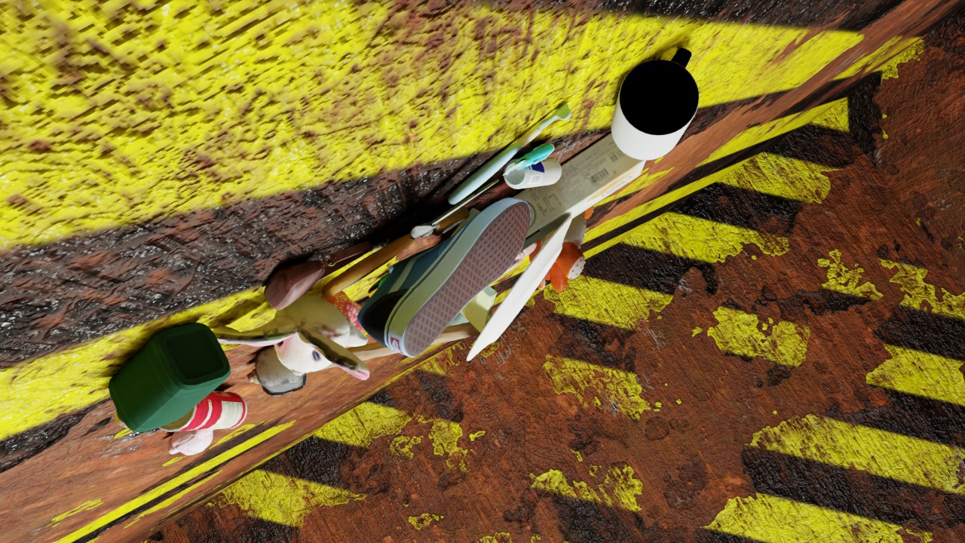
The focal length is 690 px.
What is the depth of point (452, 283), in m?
0.722
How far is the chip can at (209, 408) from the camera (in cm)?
86.8
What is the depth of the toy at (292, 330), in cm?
73.5
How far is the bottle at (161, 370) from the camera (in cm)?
62.5
